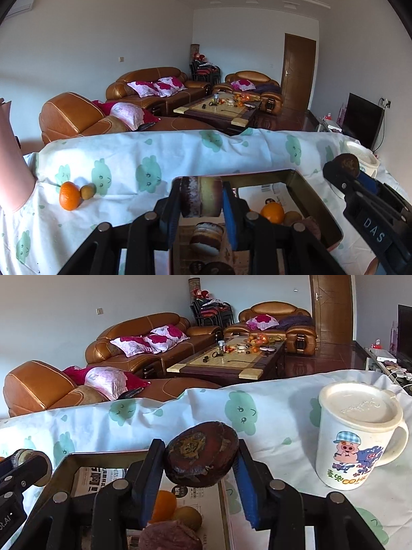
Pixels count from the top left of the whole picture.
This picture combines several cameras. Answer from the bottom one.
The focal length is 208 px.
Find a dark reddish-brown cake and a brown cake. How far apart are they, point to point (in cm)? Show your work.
Dark reddish-brown cake: pixel (201, 454), depth: about 9.9 cm
Brown cake: pixel (171, 542), depth: about 11.7 cm
Gap in the image plane: about 7.8 cm
Depth gap = 11.7 - 9.9 = 1.8 cm
Distance = sqrt(gap in the image plane^2 + depth gap^2) = sqrt(7.8^2 + 1.8^2) = 8.0 cm
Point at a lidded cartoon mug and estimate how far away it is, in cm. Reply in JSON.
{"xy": [360, 435], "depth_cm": 13.5}
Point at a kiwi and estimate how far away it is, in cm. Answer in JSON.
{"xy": [186, 517], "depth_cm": 16.4}
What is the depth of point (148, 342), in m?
2.547
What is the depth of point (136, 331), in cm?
278.9
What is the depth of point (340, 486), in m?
0.168
